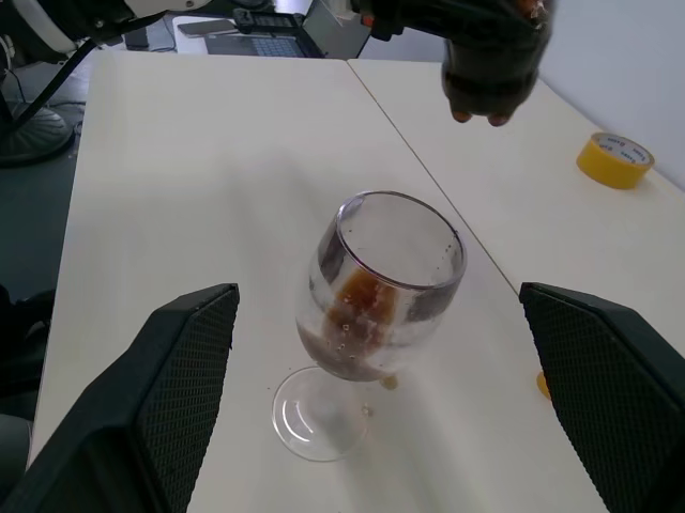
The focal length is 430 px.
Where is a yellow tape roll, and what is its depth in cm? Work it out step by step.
Position in the image: (613, 159)
Opposite edges: (586, 144), (642, 178)
Size in pixels = sqrt((642 - 586)^2 + (178 - 144)^2) = 66 px
True size ≈ 8.4 cm
Distance = focal length * true size / size in pixels = 430 * 8.4 / 66 = 54.7 cm
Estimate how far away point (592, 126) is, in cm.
67.2
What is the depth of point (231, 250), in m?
0.38
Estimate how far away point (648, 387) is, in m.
0.06
